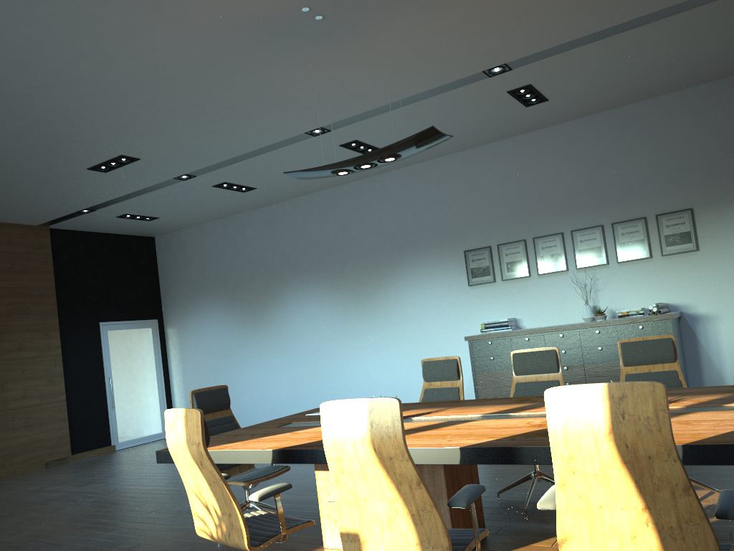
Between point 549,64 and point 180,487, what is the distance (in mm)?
5739

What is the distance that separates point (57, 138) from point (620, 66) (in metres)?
5.63

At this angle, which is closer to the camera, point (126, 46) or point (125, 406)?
point (126, 46)

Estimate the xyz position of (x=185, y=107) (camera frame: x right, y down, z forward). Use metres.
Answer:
(-1.71, -1.85, 5.97)

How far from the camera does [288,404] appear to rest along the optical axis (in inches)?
405

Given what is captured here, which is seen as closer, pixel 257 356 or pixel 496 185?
pixel 496 185

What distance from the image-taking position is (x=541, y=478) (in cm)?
474

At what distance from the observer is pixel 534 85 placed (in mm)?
6476

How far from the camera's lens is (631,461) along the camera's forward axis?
2091 mm

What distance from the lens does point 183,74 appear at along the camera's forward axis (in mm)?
5275

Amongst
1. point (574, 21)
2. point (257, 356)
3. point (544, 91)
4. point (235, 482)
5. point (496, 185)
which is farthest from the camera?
point (257, 356)

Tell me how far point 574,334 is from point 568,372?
0.44 meters

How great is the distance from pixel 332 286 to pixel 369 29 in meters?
5.26

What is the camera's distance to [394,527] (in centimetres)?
269

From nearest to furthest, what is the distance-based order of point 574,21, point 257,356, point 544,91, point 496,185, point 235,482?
point 235,482
point 574,21
point 544,91
point 496,185
point 257,356

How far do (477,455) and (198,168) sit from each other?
241 inches

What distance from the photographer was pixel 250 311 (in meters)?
10.7

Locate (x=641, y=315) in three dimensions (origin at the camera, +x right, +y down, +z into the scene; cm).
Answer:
(309, 12, 716)

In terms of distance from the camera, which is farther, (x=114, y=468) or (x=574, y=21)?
(x=114, y=468)

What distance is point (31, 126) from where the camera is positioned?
19.6 feet

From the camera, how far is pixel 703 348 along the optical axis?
7.11m

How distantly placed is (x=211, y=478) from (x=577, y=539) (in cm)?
179

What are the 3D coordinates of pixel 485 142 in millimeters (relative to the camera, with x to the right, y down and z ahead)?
(1554, -2127, 8320)
